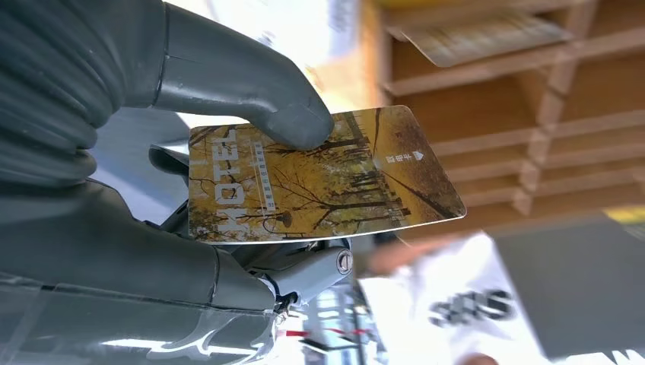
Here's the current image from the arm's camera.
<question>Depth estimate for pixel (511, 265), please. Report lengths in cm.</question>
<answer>around 37.6 centimetres</answer>
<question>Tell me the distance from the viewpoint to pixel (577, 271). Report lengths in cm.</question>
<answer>around 36.2 centimetres</answer>
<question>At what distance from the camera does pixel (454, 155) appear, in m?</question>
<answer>around 0.232 metres</answer>
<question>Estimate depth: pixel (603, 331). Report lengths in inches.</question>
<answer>around 12.8 inches</answer>
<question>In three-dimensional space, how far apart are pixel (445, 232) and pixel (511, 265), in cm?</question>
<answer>around 17.6 centimetres</answer>
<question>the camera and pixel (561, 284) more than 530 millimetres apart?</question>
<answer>no</answer>
